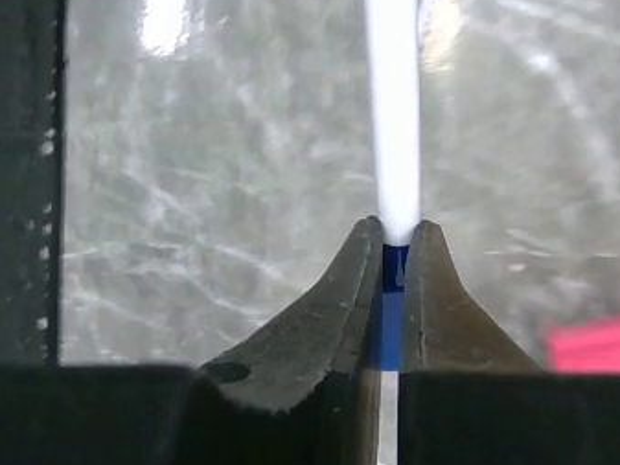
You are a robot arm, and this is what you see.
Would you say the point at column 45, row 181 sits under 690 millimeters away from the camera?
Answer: yes
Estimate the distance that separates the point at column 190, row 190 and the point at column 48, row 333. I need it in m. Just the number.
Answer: 0.110
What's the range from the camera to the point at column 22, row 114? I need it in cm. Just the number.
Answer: 40.6
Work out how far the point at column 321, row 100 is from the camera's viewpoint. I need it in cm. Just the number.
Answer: 40.2
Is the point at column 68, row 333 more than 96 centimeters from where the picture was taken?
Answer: no
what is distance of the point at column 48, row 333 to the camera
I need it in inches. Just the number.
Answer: 16.9
